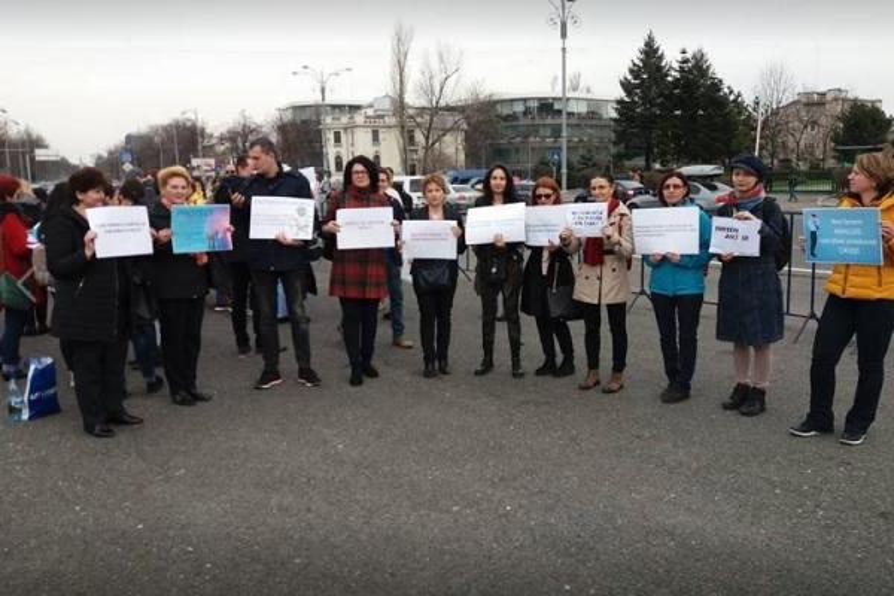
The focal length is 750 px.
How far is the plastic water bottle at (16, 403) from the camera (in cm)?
614.1
